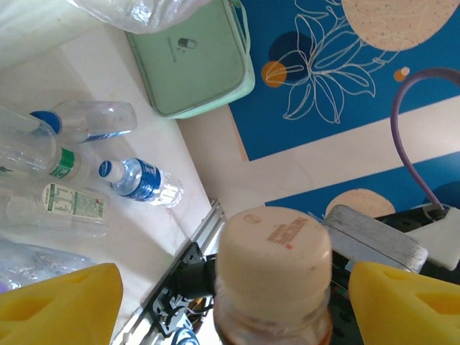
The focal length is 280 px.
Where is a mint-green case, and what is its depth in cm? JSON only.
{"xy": [195, 64], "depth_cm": 57.2}
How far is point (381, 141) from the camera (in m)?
0.672
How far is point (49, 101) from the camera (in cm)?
38.2
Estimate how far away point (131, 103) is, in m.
0.557
